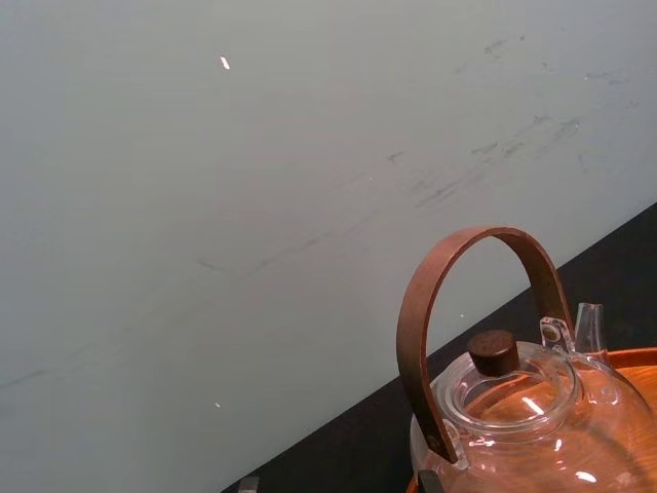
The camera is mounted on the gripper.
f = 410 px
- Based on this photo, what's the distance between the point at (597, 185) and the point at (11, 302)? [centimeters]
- 62.1 centimeters
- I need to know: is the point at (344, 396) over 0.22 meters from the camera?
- yes
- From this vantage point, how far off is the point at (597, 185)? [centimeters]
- 48.1 centimeters
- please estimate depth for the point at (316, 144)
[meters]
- 0.388 meters
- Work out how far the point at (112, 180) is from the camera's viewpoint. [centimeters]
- 35.2 centimeters
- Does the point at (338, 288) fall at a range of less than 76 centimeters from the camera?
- yes
